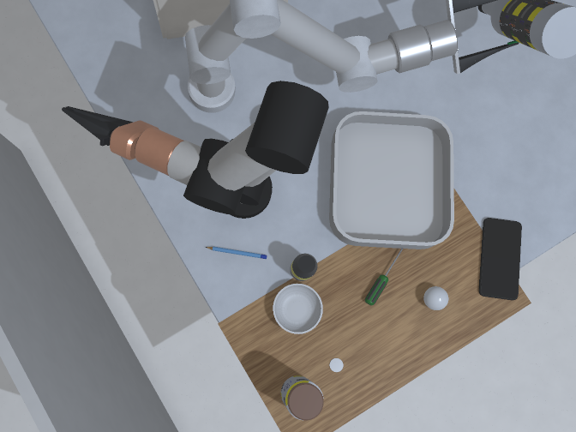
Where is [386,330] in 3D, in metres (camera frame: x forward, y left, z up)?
(1.123, -0.177, -0.207)

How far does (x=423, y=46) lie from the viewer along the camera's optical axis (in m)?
1.046

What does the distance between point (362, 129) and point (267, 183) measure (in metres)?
0.221

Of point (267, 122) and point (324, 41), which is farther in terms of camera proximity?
point (324, 41)

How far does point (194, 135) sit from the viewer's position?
116.4 centimetres

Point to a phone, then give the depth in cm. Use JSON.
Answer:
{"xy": [500, 259], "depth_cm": 115.5}

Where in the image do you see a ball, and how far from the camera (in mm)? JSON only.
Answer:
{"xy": [435, 298], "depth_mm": 1098}

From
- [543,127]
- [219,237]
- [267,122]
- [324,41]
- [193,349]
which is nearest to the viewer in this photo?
[267,122]

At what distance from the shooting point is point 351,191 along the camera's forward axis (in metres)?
1.163

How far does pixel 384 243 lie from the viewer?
1104 mm

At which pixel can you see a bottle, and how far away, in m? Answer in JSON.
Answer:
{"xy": [541, 25], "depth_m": 0.947}

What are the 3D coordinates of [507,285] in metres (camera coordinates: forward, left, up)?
(1.147, -0.400, -0.128)

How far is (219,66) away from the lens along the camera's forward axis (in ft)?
3.266

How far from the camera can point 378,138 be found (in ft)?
3.894

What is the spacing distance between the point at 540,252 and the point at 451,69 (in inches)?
15.43

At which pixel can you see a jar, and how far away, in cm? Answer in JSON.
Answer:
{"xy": [302, 398], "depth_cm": 95.3}

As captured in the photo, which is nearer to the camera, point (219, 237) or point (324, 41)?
point (324, 41)

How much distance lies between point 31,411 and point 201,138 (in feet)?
1.849

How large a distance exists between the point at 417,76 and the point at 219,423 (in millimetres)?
1099

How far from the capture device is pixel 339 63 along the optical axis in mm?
1023

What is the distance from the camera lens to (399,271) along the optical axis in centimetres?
114.5
